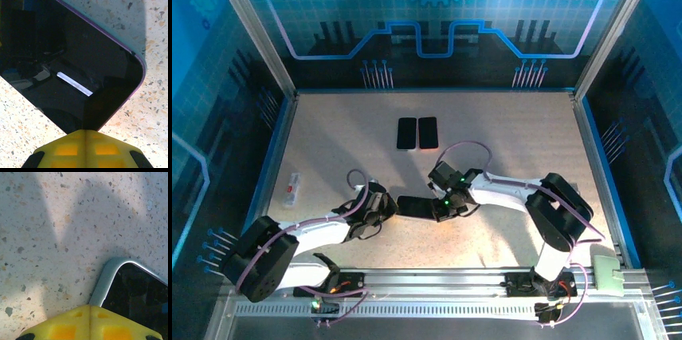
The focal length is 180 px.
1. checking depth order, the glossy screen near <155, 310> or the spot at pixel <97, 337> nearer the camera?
Of the glossy screen near <155, 310> and the spot at pixel <97, 337>, the lower depth value goes to the spot at pixel <97, 337>.
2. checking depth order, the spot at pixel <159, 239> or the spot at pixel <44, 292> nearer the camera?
Of the spot at pixel <159, 239> and the spot at pixel <44, 292>, the lower depth value goes to the spot at pixel <44, 292>.
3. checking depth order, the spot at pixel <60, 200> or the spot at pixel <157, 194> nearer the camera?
Of the spot at pixel <60, 200> and the spot at pixel <157, 194>, the lower depth value goes to the spot at pixel <60, 200>.
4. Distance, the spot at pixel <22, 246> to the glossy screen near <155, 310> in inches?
The segment joining the spot at pixel <22, 246> and the glossy screen near <155, 310> has a length of 3.9 inches.
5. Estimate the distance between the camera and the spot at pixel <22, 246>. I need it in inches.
The spot at pixel <22, 246> appears at a camera distance of 3.3 inches.
